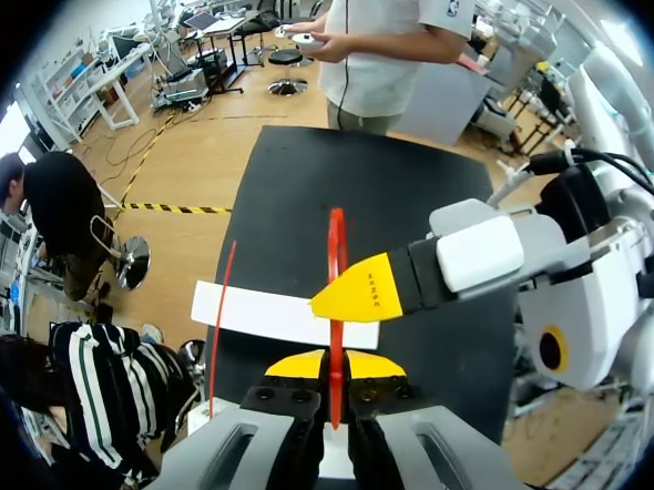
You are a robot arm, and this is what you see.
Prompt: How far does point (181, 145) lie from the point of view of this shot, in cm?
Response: The distance between the lens and point (181, 145) is 155.2 centimeters.

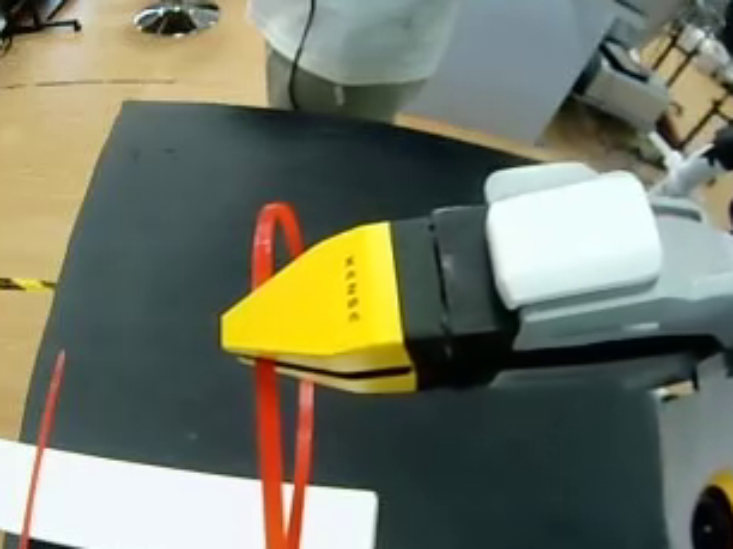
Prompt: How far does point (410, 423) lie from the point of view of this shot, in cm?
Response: The distance between the lens and point (410, 423) is 45.6 centimeters.

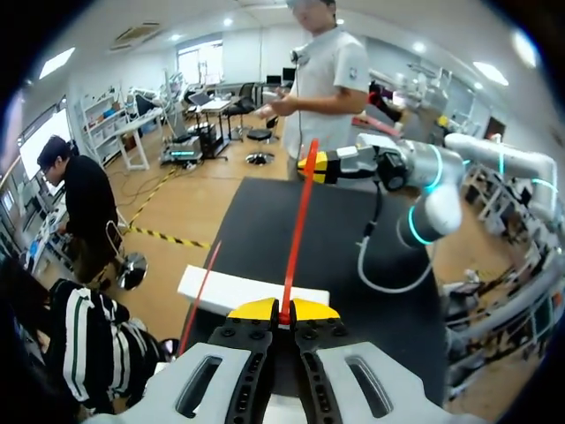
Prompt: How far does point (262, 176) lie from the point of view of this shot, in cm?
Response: The distance between the lens and point (262, 176) is 206.4 centimeters.

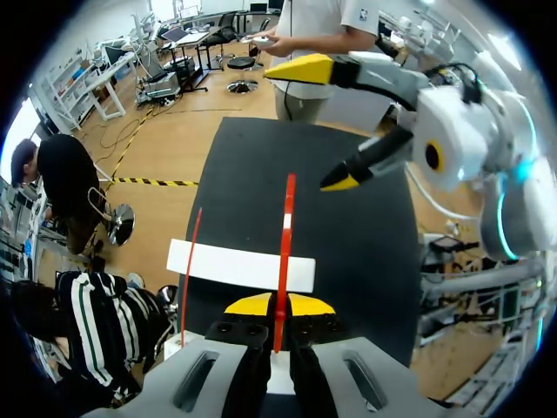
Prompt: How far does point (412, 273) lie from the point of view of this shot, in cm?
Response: The distance between the lens and point (412, 273) is 44.6 centimeters.

